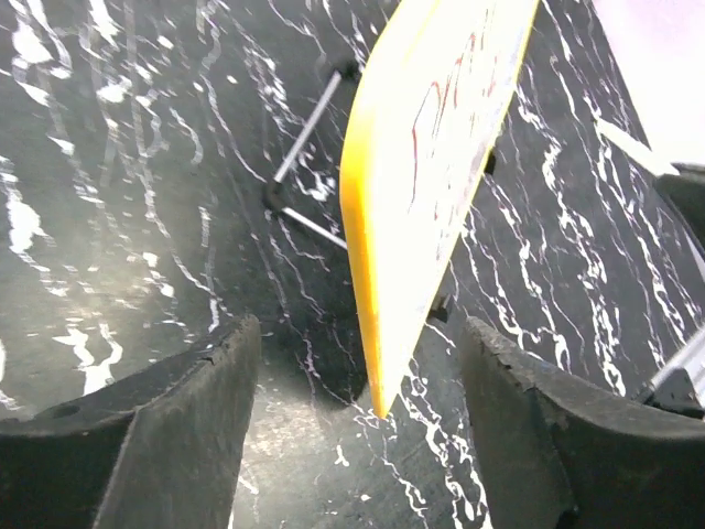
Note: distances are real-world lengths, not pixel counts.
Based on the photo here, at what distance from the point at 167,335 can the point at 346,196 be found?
8.85 inches

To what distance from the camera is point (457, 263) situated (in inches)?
16.60

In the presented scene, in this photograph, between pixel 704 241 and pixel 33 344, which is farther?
pixel 704 241

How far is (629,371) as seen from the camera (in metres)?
0.519

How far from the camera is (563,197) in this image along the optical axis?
0.520 meters

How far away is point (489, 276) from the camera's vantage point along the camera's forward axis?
439 millimetres

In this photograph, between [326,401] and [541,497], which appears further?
[326,401]

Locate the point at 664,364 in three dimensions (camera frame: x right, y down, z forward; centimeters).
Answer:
(37.8, 12.1, 55.9)

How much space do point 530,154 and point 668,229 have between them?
27.4 cm

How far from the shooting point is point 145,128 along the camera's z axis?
0.310 m

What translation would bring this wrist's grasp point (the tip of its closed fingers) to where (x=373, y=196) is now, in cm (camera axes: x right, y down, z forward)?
(0.3, -3.5, -4.1)

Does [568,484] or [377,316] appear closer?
[568,484]

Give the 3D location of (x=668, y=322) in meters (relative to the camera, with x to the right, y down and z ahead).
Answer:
(0.397, 0.073, 0.581)

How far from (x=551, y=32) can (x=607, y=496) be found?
2.106ft

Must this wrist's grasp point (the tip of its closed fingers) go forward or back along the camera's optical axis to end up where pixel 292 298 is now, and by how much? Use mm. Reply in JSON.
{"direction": "forward", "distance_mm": 187}

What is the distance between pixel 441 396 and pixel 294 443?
0.130m

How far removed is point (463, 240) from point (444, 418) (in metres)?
0.156

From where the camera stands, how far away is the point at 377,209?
0.373 ft

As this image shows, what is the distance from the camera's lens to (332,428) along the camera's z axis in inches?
13.03

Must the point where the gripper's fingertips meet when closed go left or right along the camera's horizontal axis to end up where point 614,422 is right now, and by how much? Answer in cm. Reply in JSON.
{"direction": "right", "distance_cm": 3.6}

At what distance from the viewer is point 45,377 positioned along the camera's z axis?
25.7 centimetres

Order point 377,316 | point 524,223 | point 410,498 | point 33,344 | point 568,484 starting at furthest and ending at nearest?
point 524,223
point 410,498
point 33,344
point 377,316
point 568,484

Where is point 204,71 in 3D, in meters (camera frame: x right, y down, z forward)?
(-0.104, -0.136, 0.339)

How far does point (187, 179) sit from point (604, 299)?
0.450 meters

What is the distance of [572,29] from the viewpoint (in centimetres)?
60.2

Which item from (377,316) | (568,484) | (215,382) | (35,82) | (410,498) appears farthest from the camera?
(410,498)

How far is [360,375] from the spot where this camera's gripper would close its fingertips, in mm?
211
